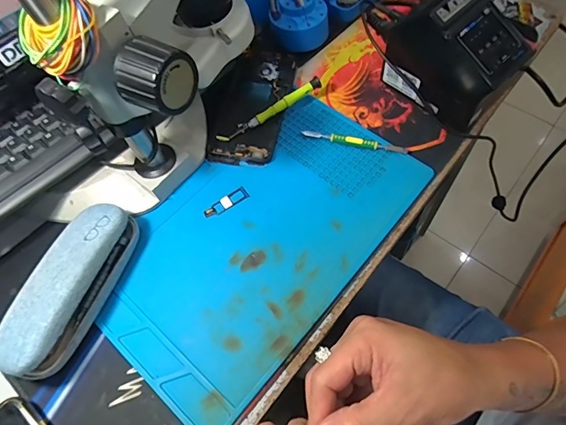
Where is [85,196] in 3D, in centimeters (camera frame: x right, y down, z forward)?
(-20.5, -1.7, 41.5)

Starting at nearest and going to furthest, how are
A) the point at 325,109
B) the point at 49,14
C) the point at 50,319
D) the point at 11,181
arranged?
1. the point at 49,14
2. the point at 50,319
3. the point at 11,181
4. the point at 325,109

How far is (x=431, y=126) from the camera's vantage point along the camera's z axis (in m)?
0.43

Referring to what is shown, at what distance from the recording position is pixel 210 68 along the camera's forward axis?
383mm

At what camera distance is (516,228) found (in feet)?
3.65

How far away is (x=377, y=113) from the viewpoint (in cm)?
45.2

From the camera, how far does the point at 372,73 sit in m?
0.48

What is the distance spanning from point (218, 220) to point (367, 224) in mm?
155

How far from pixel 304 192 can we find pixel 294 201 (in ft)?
0.05

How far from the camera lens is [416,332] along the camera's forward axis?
0.24m

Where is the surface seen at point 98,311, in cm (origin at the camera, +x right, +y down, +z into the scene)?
(-16.9, 9.1, 36.6)

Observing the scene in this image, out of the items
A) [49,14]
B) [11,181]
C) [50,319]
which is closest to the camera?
[49,14]

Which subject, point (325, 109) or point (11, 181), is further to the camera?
point (325, 109)

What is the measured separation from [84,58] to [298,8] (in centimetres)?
28.1

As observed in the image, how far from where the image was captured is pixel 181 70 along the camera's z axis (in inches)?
11.68

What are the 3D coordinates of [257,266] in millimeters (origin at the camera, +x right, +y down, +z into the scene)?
(-25, 53, 380)

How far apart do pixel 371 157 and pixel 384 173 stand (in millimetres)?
25

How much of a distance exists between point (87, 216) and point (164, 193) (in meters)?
0.07

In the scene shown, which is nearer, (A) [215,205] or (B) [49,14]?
(B) [49,14]

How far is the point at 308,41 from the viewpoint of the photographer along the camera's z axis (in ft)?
1.57

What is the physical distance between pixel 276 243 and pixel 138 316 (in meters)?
0.14

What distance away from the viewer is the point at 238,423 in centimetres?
32.0
